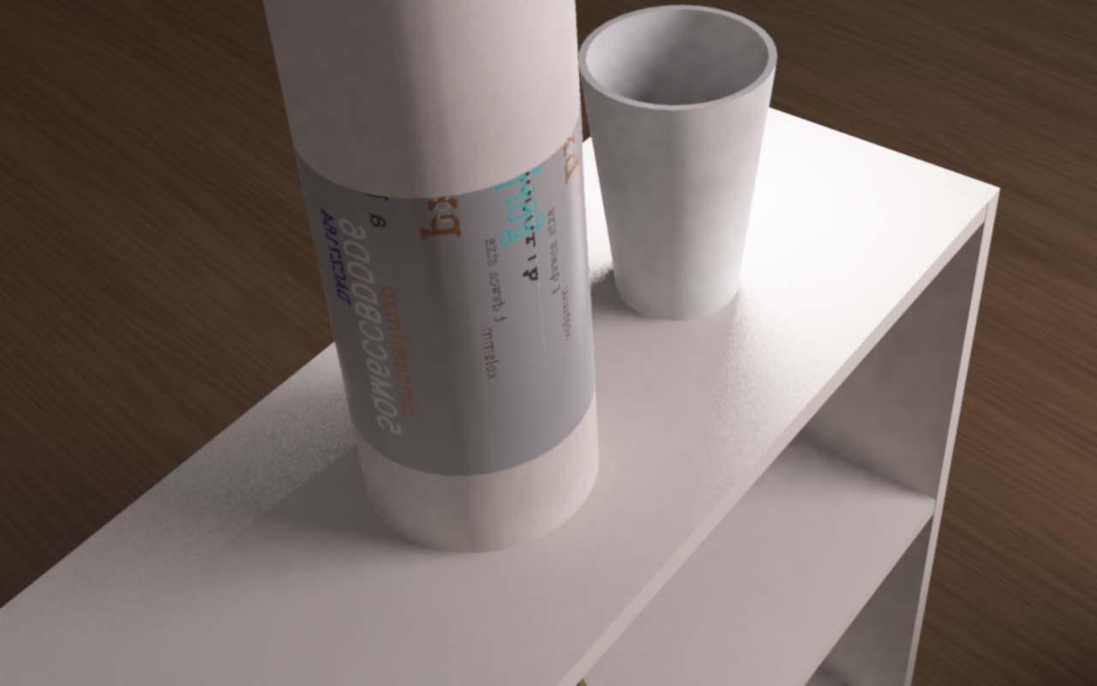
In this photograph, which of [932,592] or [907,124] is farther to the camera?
[907,124]

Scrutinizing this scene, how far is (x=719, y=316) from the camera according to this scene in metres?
0.605

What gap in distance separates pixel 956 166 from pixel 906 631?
61.0cm

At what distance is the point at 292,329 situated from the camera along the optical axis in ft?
4.054

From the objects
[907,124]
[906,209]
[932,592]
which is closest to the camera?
[906,209]

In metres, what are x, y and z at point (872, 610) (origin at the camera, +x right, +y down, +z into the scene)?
(0.192, 0.159, 0.873)

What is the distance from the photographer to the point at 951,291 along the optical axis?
694 mm

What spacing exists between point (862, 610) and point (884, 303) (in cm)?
32.9

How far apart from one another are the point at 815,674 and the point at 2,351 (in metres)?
0.725

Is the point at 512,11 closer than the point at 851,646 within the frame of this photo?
Yes

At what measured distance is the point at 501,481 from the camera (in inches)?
19.56

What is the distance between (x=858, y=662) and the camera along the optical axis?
91.2 centimetres

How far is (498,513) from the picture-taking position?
50.7 cm

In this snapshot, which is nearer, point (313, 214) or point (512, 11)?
point (512, 11)

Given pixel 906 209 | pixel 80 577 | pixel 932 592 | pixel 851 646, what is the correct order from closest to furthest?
pixel 80 577 → pixel 906 209 → pixel 851 646 → pixel 932 592

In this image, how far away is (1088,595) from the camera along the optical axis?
0.985 metres

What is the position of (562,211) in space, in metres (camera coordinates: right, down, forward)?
(0.004, -0.040, 0.445)

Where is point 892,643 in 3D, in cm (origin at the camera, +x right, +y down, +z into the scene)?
(20.5, 17.9, 87.9)

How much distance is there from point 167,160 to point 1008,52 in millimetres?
844

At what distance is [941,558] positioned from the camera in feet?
3.333

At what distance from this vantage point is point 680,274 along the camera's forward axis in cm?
58.4

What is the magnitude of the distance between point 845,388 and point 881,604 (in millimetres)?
161

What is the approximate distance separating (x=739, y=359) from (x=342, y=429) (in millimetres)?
158
